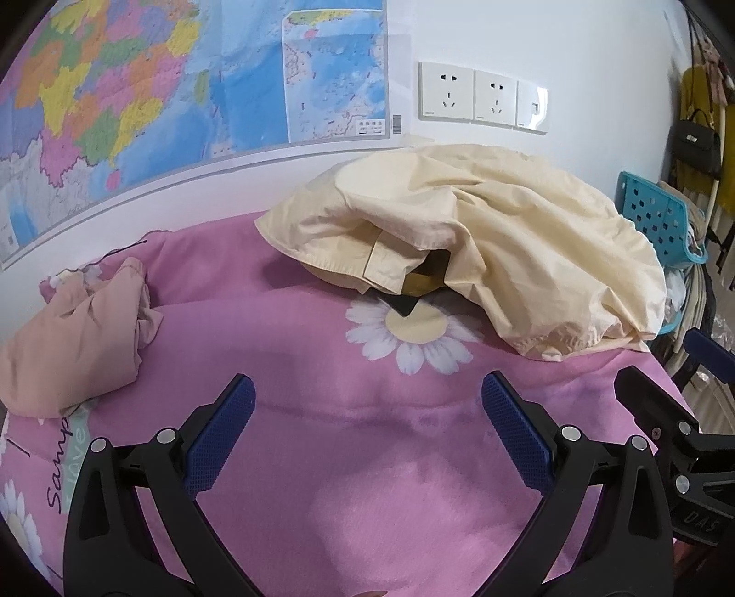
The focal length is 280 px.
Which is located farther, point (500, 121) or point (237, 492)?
point (500, 121)

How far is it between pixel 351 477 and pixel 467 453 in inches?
3.35

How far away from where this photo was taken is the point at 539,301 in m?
0.20

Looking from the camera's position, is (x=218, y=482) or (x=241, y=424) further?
(x=218, y=482)

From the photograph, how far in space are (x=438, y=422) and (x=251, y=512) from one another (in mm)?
153

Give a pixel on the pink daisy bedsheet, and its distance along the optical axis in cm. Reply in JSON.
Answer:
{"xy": [322, 459], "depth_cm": 17.6}

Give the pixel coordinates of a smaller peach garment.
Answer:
(74, 340)

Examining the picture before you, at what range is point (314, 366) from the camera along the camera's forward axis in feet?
0.79

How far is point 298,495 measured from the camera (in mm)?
153

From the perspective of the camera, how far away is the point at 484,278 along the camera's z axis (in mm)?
241

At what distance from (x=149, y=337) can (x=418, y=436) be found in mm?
300

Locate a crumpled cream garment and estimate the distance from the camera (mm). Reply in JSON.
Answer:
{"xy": [496, 239], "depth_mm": 227}

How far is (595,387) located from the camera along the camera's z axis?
7.74 inches

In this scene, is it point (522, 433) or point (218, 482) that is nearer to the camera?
point (522, 433)

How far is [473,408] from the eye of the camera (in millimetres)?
203

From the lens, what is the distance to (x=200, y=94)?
0.24 m

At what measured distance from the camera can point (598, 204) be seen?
263 mm

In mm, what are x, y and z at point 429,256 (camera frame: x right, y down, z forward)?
(58, -38, 258)

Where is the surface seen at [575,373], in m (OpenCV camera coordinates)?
(0.204, 0.075, 0.215)

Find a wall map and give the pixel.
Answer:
[161,92]

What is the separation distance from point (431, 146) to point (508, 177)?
0.14m
